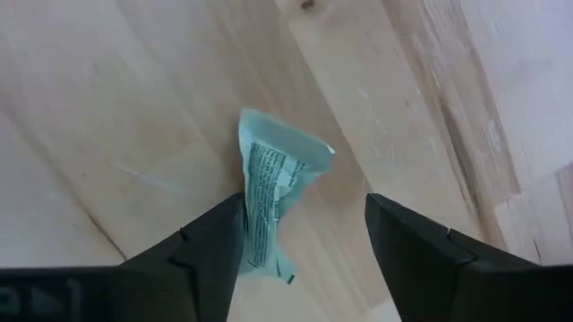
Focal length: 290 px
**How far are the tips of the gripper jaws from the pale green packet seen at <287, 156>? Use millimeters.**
Roughly 23 mm.

